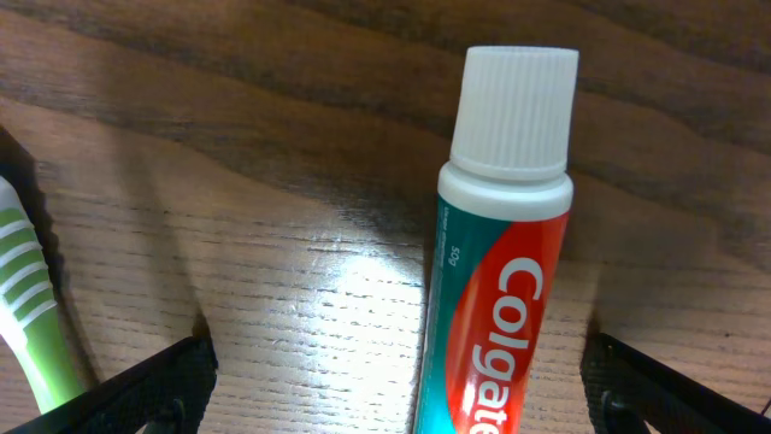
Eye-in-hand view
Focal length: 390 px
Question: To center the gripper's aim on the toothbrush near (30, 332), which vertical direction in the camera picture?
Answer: Up

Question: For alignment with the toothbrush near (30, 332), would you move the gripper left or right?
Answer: Left

